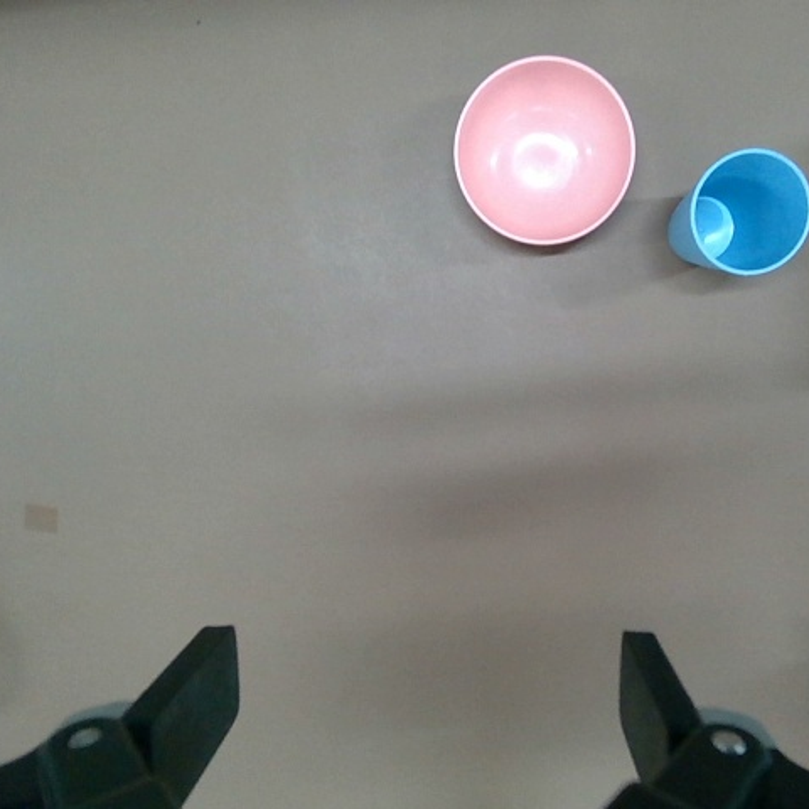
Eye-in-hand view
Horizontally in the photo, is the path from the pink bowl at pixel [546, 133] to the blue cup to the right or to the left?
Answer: right
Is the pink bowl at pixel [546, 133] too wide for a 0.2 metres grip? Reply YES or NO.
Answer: NO
